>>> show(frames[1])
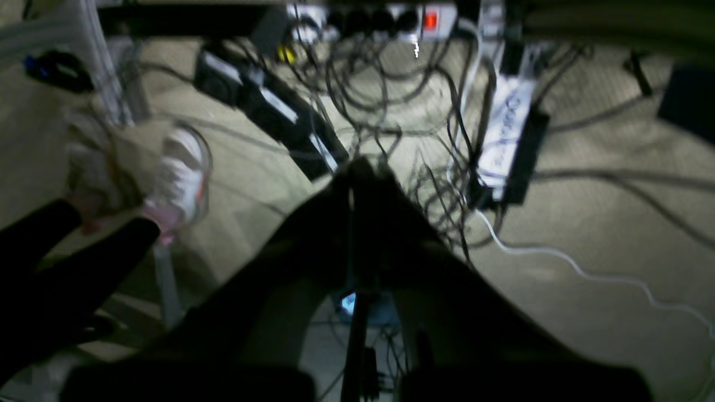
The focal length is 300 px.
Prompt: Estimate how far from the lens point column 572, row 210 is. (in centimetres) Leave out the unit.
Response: 56.2

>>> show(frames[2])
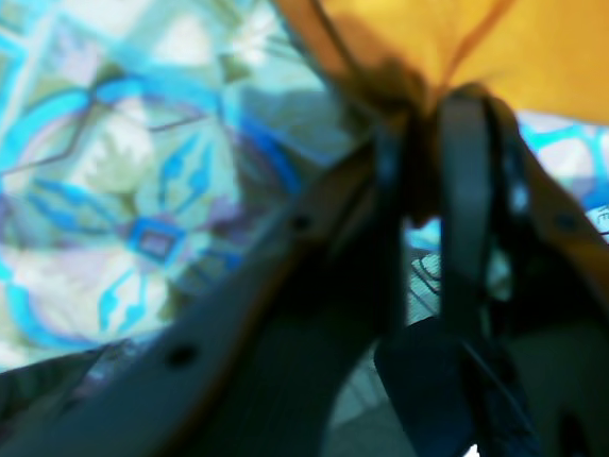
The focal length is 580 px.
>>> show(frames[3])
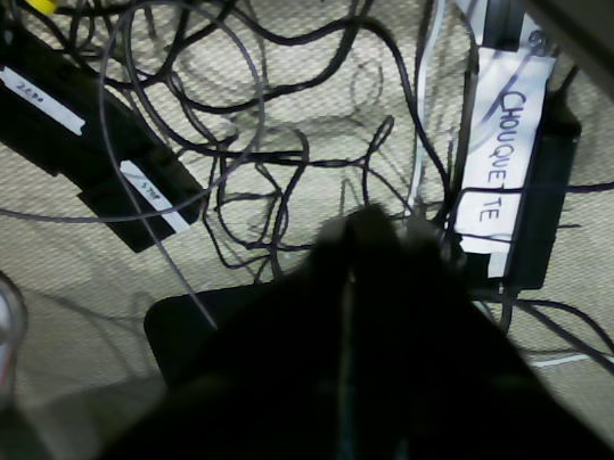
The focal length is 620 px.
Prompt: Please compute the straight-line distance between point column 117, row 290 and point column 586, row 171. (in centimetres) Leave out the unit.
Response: 55.5

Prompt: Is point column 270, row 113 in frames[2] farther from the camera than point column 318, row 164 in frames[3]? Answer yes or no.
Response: No.

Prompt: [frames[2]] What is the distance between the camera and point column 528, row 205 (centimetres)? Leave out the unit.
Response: 8.5

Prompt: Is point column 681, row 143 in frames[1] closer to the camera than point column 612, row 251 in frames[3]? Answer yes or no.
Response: Yes.

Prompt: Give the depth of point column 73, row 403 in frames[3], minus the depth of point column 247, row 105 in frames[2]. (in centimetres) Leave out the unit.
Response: 72.0

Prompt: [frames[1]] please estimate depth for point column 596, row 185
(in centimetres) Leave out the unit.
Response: 53.0

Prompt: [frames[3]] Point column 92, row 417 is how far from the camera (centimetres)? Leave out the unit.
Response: 88.6

